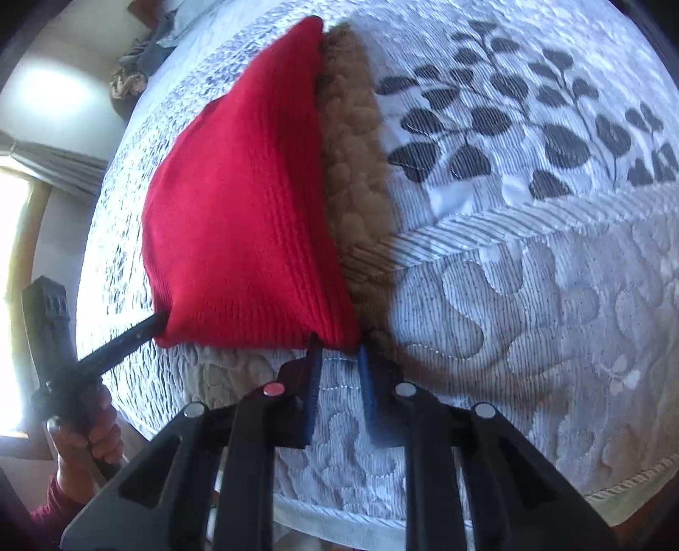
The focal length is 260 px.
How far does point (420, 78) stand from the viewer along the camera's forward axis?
0.392 ft

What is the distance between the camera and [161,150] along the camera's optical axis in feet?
1.285

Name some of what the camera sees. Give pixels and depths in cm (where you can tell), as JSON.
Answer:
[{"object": "garment", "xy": [241, 202], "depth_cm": 12.2}, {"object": "quilted bedspread", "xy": [530, 276], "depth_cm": 8.6}, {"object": "bright window", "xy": [16, 237]}]

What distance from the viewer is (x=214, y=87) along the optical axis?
338 mm

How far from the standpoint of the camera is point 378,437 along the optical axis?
68mm

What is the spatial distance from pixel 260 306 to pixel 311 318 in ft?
0.119

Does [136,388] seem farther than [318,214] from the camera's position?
Yes

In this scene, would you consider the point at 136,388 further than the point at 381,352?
Yes

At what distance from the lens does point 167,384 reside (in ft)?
0.695

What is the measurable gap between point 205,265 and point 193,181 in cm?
8.1

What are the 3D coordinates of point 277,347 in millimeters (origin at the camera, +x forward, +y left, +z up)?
(134, 34, -37)

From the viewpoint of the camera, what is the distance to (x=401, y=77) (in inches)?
4.95

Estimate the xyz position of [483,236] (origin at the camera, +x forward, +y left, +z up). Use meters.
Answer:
(0.099, -0.061, 0.018)

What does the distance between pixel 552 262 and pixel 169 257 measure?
254mm

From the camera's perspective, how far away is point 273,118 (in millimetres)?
112

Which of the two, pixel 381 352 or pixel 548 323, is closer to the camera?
pixel 548 323

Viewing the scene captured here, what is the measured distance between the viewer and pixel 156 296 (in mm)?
203

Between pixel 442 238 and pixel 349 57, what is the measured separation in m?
0.172
